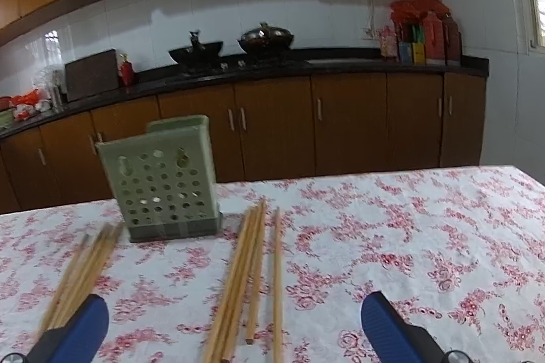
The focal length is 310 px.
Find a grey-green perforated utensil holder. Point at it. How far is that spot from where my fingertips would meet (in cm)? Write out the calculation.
Where the fingertips would meet: at (239, 296), depth ~ 12.9 cm
Grey-green perforated utensil holder: at (162, 174), depth ~ 35.4 cm
Ahead = object depth - fingertip depth = 35.4 - 12.9 = 22.5 cm
Right of the fingertips ~ -9.0 cm
Down from the fingertips ~ -8.2 cm
Straight-line distance = sqrt(ahead**2 + right**2 + down**2) = sqrt(22.5**2 + (-9.0)**2 + (-8.2)**2) = 25.6 cm
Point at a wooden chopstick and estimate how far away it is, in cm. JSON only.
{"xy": [277, 225], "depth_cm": 39.2}
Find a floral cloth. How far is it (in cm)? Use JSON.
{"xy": [479, 257], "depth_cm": 27.3}
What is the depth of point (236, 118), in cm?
146.0
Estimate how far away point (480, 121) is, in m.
1.384
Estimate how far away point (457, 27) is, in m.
1.309
